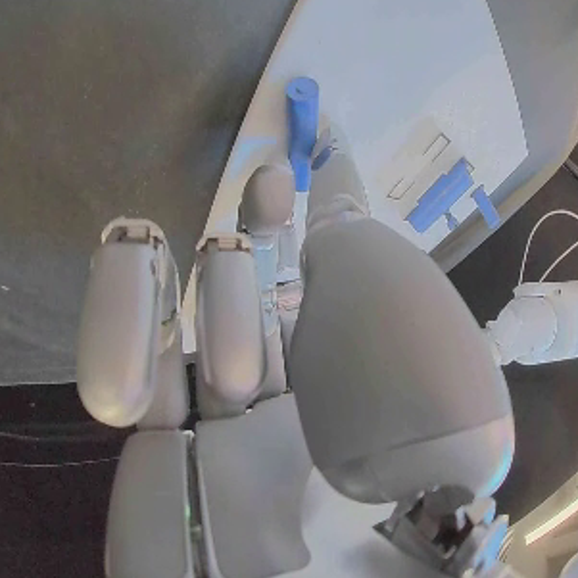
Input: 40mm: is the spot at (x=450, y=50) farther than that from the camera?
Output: Yep.
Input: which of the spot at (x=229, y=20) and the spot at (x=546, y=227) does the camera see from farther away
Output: The spot at (x=546, y=227).
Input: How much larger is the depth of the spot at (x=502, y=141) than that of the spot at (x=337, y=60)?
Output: 99mm.
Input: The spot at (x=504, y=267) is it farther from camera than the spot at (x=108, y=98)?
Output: Yep.
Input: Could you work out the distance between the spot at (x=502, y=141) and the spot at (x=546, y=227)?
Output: 586mm.
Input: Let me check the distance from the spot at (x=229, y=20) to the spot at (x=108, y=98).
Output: 53mm.
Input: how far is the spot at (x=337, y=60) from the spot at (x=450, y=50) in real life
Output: 73mm.
